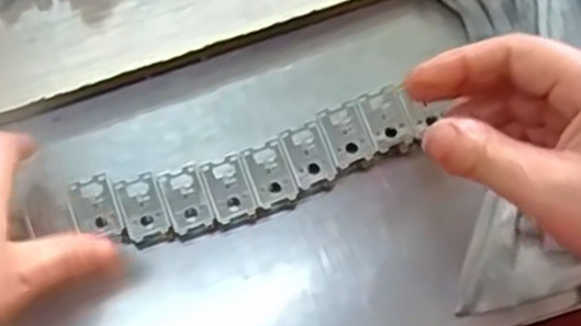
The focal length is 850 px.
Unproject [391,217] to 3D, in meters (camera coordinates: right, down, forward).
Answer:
(0.055, 0.030, 0.463)

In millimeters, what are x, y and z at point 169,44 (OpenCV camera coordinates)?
(-68, -66, 473)

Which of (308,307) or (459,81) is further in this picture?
(308,307)

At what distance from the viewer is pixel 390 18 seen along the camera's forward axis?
0.488 metres

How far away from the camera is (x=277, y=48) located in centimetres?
47.7

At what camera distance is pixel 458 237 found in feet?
1.500

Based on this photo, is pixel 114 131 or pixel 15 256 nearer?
pixel 15 256

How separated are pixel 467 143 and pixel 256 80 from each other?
6.36 inches

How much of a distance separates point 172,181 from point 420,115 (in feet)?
0.438

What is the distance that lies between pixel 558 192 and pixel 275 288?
7.20 inches

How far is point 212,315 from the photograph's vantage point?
0.451 metres

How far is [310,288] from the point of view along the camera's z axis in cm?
45.9

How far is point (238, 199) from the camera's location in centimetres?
43.6

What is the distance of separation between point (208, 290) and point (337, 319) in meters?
0.071

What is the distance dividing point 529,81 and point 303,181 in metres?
0.135

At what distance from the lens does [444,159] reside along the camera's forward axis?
35.1 centimetres

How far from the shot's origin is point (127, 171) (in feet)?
1.486

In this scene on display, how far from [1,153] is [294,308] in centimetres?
17.4

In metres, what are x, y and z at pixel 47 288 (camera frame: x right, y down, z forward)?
(-0.108, 0.056, 0.372)

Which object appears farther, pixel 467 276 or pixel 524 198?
pixel 467 276

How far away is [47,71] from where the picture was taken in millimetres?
459
